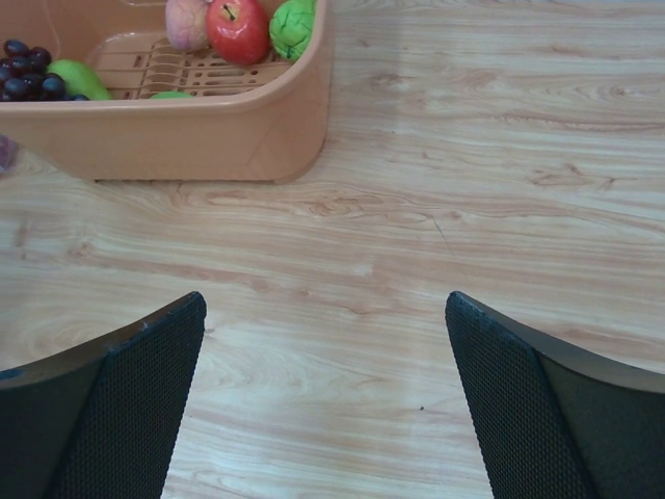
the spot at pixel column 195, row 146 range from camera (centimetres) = 38.0
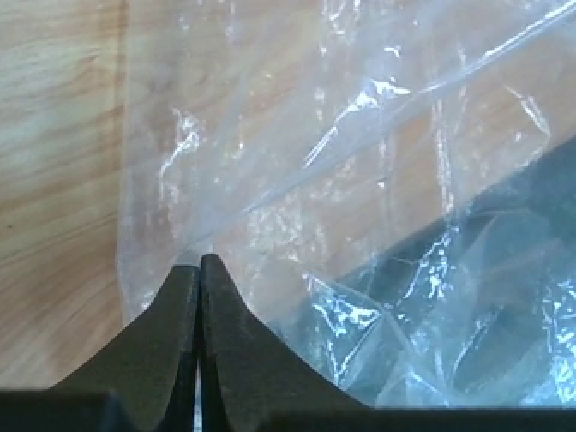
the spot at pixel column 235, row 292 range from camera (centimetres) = 11.6
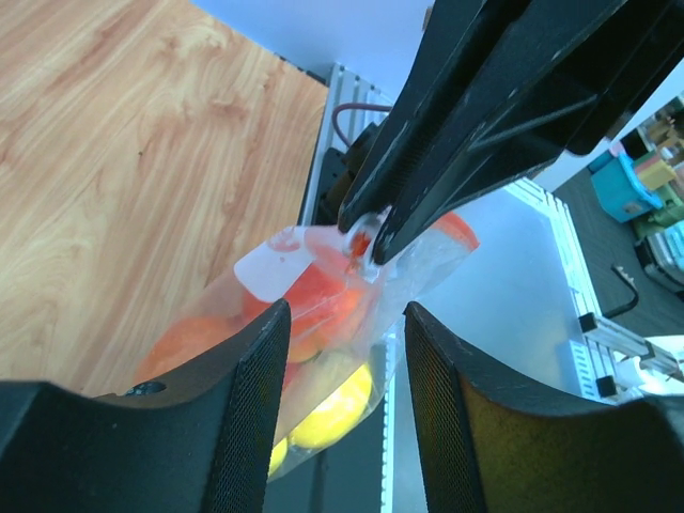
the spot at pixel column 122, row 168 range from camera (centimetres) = 37.6
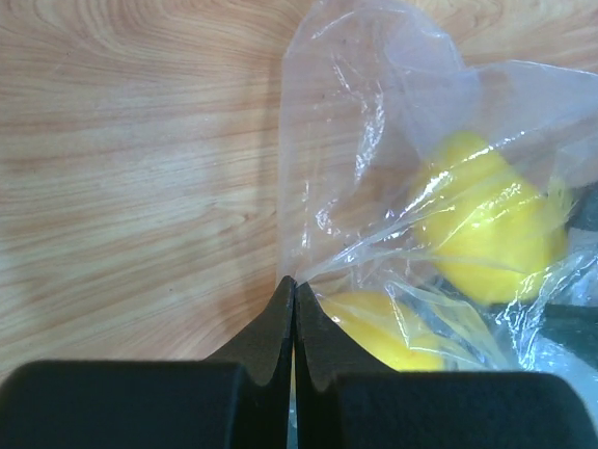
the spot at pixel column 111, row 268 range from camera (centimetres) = 15.1
